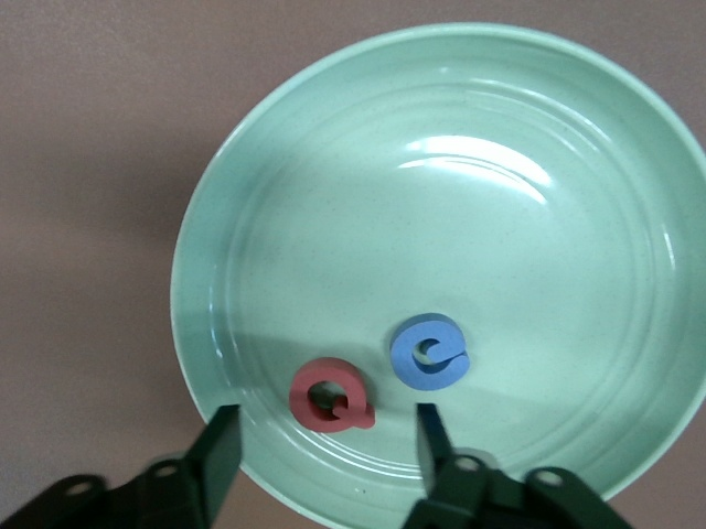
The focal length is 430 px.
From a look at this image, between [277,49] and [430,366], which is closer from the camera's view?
[277,49]

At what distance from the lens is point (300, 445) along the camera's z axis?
0.607 ft

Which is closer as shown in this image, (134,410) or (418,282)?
(418,282)

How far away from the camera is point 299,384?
0.580 feet

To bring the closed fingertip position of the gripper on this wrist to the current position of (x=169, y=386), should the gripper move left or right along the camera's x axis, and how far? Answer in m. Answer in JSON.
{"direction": "left", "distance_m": 0.073}

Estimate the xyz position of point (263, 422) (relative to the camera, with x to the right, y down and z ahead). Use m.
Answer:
(-0.039, 0.066, 0.179)

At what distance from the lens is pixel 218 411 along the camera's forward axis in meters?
0.15

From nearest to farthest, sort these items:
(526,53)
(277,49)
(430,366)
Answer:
(526,53), (277,49), (430,366)

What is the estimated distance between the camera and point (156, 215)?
0.17 m

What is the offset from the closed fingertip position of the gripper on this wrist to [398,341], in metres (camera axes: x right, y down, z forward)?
(0.028, -0.030, 0.007)

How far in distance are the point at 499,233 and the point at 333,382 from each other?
92 mm

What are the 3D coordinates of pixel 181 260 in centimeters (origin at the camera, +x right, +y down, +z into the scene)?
(-6.0, -0.2, 14.7)

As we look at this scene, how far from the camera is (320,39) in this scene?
15.4 cm

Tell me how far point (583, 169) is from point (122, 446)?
23.2 centimetres

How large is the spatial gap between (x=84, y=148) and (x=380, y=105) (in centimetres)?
11.6

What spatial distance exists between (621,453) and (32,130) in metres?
0.27

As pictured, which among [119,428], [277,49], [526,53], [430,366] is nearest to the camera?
[526,53]

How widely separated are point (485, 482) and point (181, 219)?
142 millimetres

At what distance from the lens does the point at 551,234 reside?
16.4cm

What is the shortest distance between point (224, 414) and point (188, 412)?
0.194ft

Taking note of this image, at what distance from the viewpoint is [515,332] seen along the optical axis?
0.17m

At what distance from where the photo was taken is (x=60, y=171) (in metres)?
0.17

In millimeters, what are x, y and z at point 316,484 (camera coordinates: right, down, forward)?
(-17, 94, 183)

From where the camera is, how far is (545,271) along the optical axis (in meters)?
0.17

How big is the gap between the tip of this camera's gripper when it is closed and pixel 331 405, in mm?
21

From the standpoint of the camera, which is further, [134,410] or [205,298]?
[134,410]

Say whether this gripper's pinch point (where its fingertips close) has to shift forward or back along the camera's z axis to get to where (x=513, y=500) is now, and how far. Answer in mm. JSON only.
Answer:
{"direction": "back", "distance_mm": 60}
